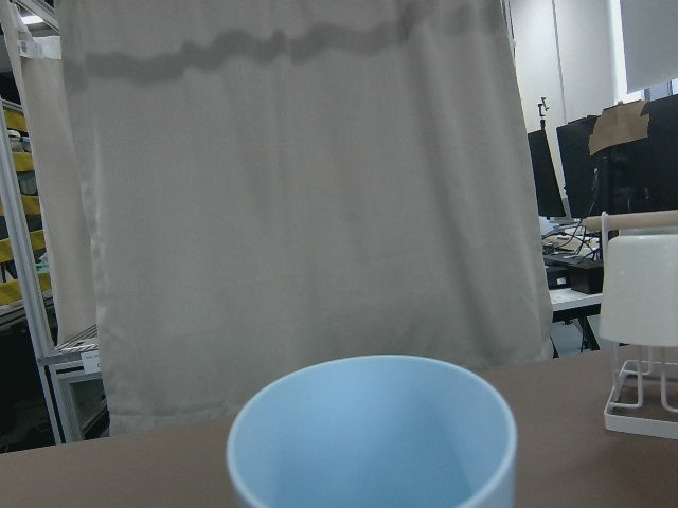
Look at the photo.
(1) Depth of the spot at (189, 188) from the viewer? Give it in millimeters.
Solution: It's 1105 millimetres away.
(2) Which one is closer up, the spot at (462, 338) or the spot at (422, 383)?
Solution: That would be the spot at (422, 383).
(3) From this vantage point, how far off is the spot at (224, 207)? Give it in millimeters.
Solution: Around 1114 millimetres.
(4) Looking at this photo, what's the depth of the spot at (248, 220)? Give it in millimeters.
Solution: Its depth is about 1118 millimetres.
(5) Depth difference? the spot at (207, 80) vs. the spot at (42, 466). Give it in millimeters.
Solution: The spot at (207, 80) is farther by 593 millimetres.
